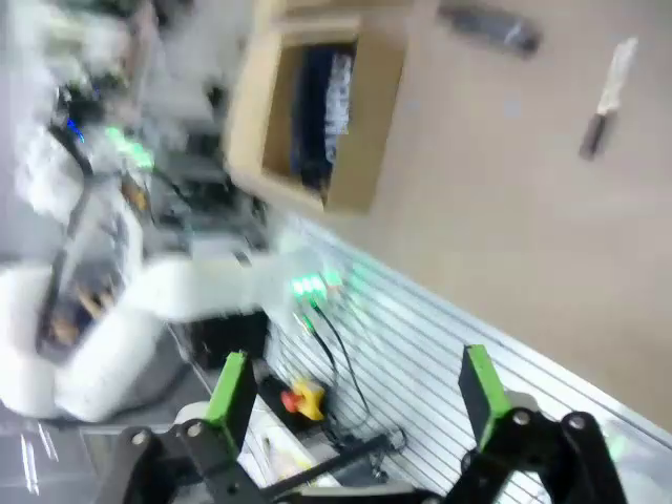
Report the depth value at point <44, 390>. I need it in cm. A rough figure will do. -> approx. 52 cm
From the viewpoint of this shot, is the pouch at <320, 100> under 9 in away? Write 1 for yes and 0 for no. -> 0
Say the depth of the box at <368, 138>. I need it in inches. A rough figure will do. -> approx. 19 in
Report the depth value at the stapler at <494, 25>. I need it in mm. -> approx. 337 mm
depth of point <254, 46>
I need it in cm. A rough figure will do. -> approx. 77 cm
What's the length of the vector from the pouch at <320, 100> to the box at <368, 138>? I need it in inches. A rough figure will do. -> approx. 4 in
